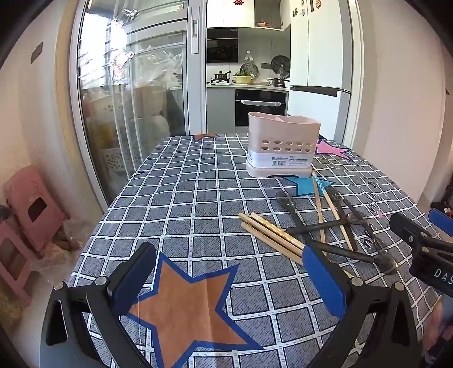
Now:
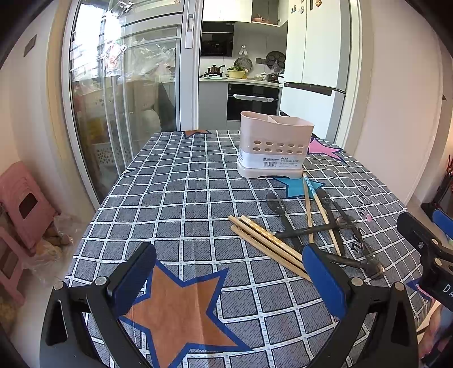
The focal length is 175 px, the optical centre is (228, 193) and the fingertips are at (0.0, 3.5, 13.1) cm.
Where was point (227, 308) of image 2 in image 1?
[237, 304]
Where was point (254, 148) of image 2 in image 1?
[263, 147]
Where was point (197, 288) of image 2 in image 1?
[207, 284]
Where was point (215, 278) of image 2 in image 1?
[224, 274]
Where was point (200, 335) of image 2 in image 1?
[208, 332]
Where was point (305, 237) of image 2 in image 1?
[317, 233]
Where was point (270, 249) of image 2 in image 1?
[281, 245]
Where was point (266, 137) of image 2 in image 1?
[275, 136]
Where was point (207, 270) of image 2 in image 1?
[217, 266]
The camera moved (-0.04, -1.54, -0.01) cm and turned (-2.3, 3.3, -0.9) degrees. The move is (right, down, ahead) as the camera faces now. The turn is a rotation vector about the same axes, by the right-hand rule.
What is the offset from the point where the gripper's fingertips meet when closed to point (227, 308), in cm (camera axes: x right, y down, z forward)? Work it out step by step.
Match in image 1: (237, 304)
Lens distortion: too large to triangulate
Depth by eye ~ 16.2 cm
Right of the camera ~ -0.1 cm
Down from the camera ~ 12.5 cm
Offset = (right, down, depth) - fingertips = (-0.1, 12.5, 16.2) - (0.0, 3.5, 13.1) = (-0.1, 9.0, 3.1) cm
Between the fingers? no
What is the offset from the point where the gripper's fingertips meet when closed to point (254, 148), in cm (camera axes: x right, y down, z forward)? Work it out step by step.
Match in image 1: (263, 147)
Lens distortion: small
Corrected for the turn = (263, 147) rotated by (2.3, -3.3, 0.9) degrees = (254, 140)
Shift in y = 140 - 148 = -8 px, too small to triangulate
Depth by eye ~ 34.3 cm
Right of the camera ~ 5.4 cm
Down from the camera ~ -9.2 cm
Offset = (right, down, depth) - fingertips = (5.4, -9.2, 34.3) - (0.0, 3.5, 13.1) = (5.4, -12.7, 21.2) cm
Between the fingers? no
